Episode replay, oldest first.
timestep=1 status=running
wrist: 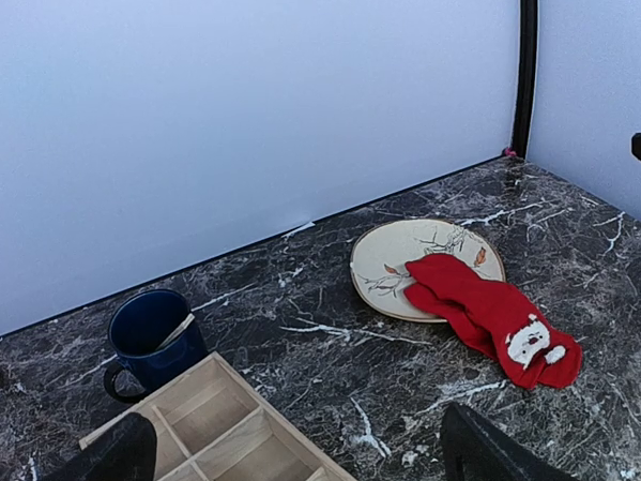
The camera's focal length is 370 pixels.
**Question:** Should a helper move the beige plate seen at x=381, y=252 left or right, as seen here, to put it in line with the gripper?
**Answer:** Left

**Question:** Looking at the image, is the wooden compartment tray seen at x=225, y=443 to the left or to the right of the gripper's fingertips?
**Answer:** Left

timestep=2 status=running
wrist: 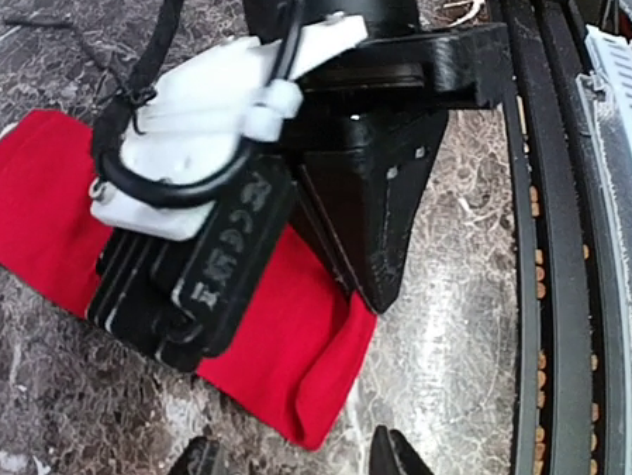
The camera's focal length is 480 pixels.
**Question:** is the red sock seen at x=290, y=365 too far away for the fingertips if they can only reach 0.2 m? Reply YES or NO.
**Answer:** NO

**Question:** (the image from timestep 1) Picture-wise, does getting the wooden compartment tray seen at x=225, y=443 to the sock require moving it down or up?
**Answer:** Up

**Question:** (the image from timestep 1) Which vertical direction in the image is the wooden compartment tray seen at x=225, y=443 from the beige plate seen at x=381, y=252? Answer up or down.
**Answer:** Down

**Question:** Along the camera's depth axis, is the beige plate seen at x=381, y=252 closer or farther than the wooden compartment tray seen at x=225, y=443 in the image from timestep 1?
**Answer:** Farther

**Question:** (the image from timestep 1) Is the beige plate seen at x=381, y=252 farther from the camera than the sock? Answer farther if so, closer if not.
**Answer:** Farther

